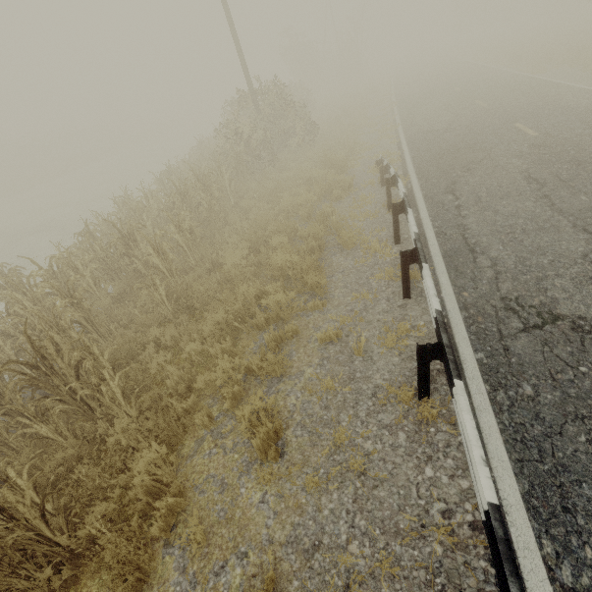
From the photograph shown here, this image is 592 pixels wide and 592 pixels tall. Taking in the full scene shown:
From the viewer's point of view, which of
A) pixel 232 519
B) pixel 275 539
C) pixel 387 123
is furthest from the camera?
pixel 387 123

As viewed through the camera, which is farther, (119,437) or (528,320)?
(119,437)

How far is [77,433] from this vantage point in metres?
4.54

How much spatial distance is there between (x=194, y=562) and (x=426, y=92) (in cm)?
2605

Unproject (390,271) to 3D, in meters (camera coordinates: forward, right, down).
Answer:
(6.13, 1.84, -0.48)

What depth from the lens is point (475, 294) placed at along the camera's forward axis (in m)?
4.94

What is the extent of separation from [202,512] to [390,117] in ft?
68.9

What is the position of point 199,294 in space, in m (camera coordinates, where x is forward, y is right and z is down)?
(6.88, -2.11, -0.04)

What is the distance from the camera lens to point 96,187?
29.0 m

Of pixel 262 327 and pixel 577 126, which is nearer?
pixel 262 327

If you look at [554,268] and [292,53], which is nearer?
[554,268]

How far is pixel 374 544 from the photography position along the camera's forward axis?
9.57 ft

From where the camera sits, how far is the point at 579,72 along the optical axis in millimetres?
16019

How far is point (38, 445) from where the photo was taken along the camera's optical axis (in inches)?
173

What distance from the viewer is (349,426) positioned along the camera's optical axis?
12.8 feet

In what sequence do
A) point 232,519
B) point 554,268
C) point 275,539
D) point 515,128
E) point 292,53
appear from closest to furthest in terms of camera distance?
point 275,539 < point 232,519 < point 554,268 < point 515,128 < point 292,53

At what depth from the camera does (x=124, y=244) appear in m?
7.95

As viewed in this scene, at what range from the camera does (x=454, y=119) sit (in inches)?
536

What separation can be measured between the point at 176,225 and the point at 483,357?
7247 millimetres

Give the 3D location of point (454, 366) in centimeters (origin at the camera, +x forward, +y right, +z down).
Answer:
(304, 153, 69)
